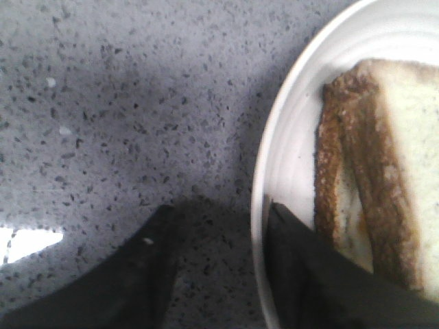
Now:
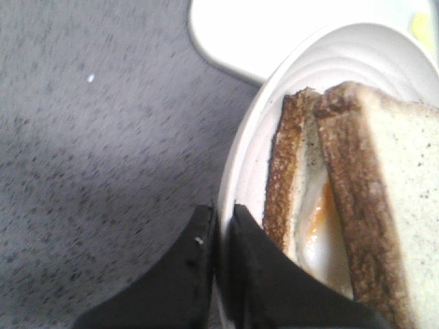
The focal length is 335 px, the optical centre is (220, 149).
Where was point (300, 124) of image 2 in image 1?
moved
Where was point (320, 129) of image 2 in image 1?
moved
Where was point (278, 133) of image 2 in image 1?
moved
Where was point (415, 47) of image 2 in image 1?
out of view
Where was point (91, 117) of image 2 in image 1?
[207, 35]
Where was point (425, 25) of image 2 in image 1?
out of view
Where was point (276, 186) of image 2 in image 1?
moved
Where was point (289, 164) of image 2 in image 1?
moved
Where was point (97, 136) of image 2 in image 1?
[218, 65]
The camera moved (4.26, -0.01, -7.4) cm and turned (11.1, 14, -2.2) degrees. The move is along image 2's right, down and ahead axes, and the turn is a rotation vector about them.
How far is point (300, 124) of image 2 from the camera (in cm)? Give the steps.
Same point in image 1: it moved, so can't triangulate
Depth by eye ≈ 16.3 cm
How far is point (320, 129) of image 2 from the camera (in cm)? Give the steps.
Same point in image 1: it moved, so can't triangulate
Depth by eye ≈ 16.1 cm
